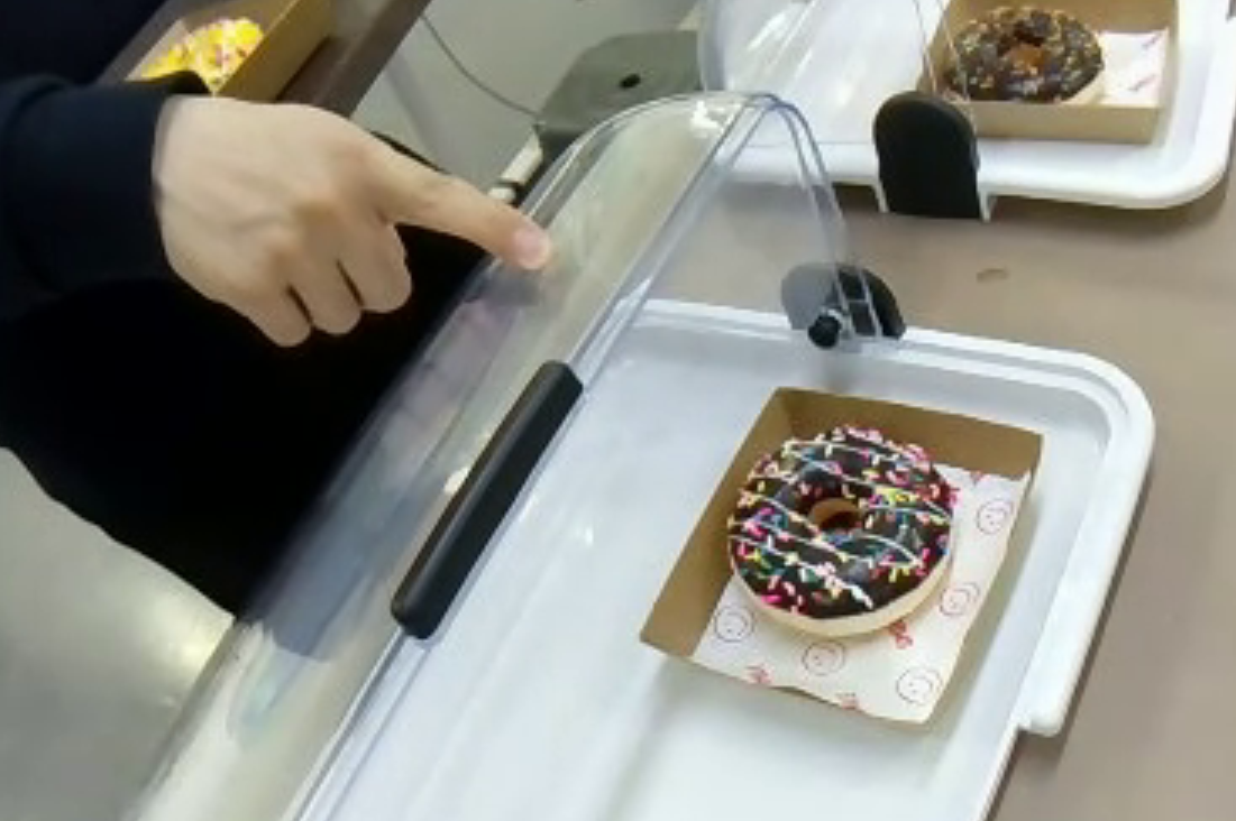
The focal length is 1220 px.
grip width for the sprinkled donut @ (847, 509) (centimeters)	9
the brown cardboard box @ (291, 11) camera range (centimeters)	54
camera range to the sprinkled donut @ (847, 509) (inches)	20
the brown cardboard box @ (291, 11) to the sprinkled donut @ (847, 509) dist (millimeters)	368
